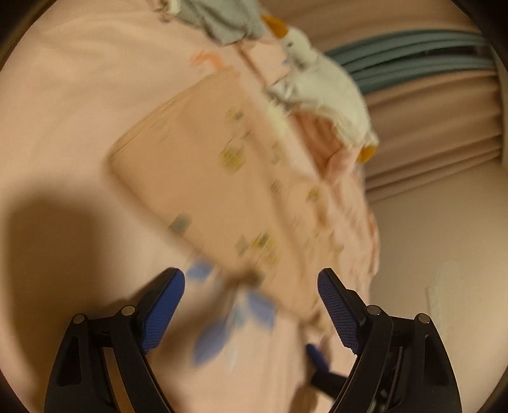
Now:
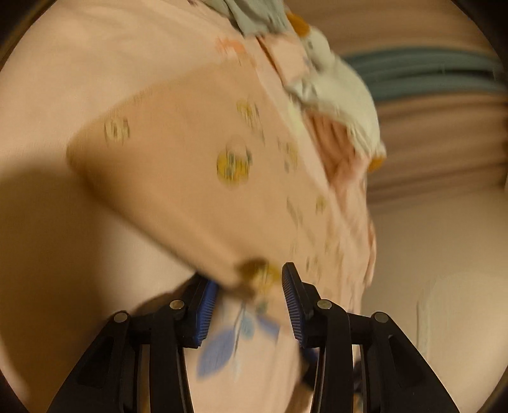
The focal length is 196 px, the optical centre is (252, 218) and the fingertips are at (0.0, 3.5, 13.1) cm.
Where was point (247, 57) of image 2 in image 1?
[227, 69]
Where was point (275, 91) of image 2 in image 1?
[257, 95]
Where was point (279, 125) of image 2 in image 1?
[265, 126]
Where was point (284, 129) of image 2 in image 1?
[269, 129]
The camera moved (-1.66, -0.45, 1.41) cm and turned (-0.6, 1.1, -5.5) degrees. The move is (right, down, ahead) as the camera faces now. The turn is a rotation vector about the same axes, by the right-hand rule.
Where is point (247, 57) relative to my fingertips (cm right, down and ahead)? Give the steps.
Same point in image 1: (227, 69)
Lens distortion: too large to triangulate
Depth by eye: about 19.1 cm
Right of the camera: about -0.7 cm
Down from the camera: about -20.7 cm
From the fingertips = (right, down, depth) - fingertips = (-0.7, -20.7, 19.1) - (0.0, 3.5, 13.1) = (-0.7, -24.2, 6.0) cm
Would closing now pinch that exact spot? no
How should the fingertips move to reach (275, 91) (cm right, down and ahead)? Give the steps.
Same point in image 1: (257, 95)
Lens distortion: too large to triangulate
Depth by eye: about 25.0 cm
Right of the camera: about 3.4 cm
Down from the camera: about -19.0 cm
From the fingertips = (right, down, depth) - fingertips = (3.4, -19.0, 25.0) - (0.0, 3.5, 13.1) = (3.4, -22.5, 11.9) cm
Would closing now pinch that exact spot? no
